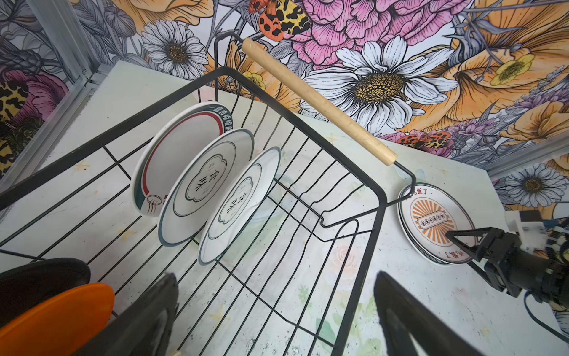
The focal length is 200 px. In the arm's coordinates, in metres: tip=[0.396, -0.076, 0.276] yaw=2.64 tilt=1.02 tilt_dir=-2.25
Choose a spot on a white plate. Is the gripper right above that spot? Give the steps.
White plate: pixel (202, 122)
Going straight down, the gripper lands at: (229, 295)
Gap right in the picture ~ -0.069 m
Gap up in the picture ~ 0.194 m
Picture right, in the arm's axes = (cos(yaw), sin(yaw)) = (cos(2.64), sin(2.64)) = (-0.877, 0.481)
Picture up, in the arm's axes = (-sin(yaw), cos(yaw)) = (-0.481, -0.877)
Move = gap right * picture right + gap up * picture up = -0.069 * (-0.877, 0.481) + 0.194 * (-0.481, -0.877) = (-0.033, -0.203) m
Target = tip + move = (0.396, -0.076) + (-0.033, -0.203) = (0.363, -0.279) m
Distance to move = sqrt((-0.033)**2 + (-0.203)**2) = 0.206 m
Lined up (within 0.02 m)? 0.206 >= 0.02, so no
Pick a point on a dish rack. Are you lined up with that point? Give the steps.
Dish rack: pixel (275, 267)
Going straight down, the gripper lands at: (229, 295)
Gap right in the picture ~ 0.072 m
Gap up in the picture ~ 0.038 m
Picture right, in the arm's axes = (cos(yaw), sin(yaw)) = (cos(2.64), sin(2.64)) = (-0.877, 0.481)
Picture up, in the arm's axes = (-sin(yaw), cos(yaw)) = (-0.481, -0.877)
Move = gap right * picture right + gap up * picture up = 0.072 * (-0.877, 0.481) + 0.038 * (-0.481, -0.877) = (-0.081, 0.001) m
Target = tip + move = (0.396, -0.076) + (-0.081, 0.001) = (0.315, -0.075) m
Distance to move = sqrt((-0.081)**2 + 0.001**2) = 0.081 m
Lined up (within 0.02 m)? 0.081 >= 0.02, so no
